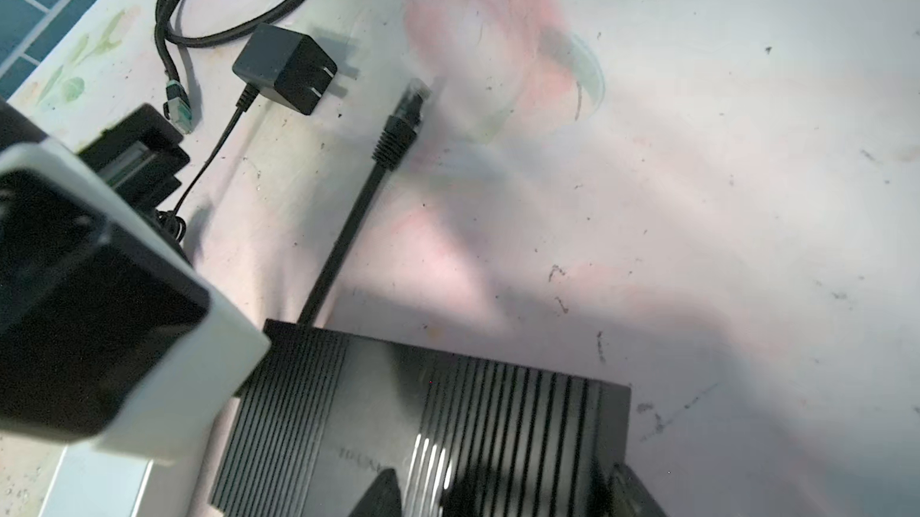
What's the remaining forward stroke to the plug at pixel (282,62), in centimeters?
18
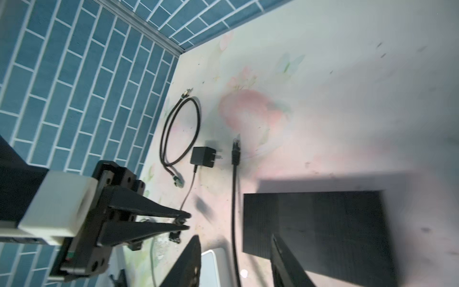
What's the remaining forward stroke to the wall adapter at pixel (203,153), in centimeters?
21
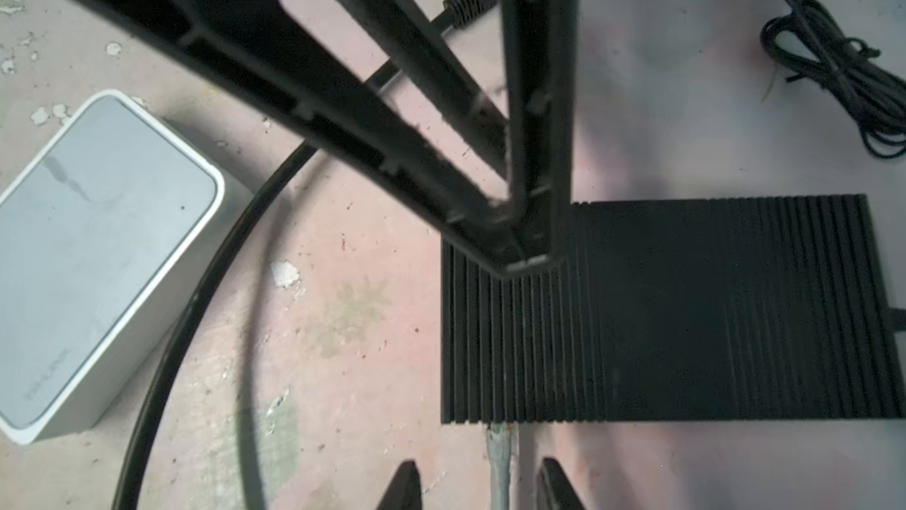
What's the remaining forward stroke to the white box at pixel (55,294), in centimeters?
7
